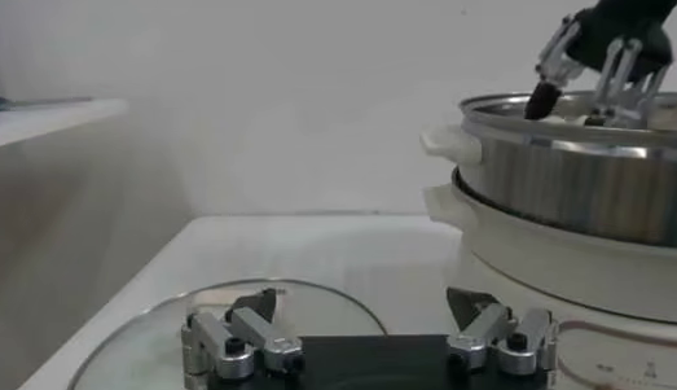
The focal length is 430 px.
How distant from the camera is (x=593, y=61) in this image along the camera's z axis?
0.334m

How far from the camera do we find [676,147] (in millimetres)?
246

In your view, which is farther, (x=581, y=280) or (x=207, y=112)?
(x=207, y=112)

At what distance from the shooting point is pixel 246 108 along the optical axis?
70.6 cm

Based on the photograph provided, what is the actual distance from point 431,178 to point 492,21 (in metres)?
0.259

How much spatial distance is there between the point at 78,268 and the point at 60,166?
0.207 m

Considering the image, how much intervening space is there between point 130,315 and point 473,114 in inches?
16.55

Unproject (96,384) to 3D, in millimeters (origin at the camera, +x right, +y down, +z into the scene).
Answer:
(-214, 167, 373)

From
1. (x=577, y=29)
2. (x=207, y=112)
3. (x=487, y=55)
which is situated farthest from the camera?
(x=207, y=112)

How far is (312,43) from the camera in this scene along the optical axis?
66.5 centimetres

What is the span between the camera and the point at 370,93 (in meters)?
0.685

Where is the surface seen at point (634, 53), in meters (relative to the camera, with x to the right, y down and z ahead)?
(0.210, -0.100, 0.297)

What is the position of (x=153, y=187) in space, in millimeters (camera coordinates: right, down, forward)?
(-333, -14, 763)

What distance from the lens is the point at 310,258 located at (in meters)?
0.597

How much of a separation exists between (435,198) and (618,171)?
0.576 ft

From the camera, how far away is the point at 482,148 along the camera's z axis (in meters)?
0.346

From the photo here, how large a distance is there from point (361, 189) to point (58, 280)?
2.069 ft

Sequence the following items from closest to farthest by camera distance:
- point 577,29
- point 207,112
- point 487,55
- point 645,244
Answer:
point 645,244 < point 577,29 < point 487,55 < point 207,112

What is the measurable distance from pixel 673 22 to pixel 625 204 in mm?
544

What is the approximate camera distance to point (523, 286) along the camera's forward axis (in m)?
0.332

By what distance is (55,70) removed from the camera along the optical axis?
706 mm

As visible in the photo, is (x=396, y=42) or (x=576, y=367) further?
(x=396, y=42)
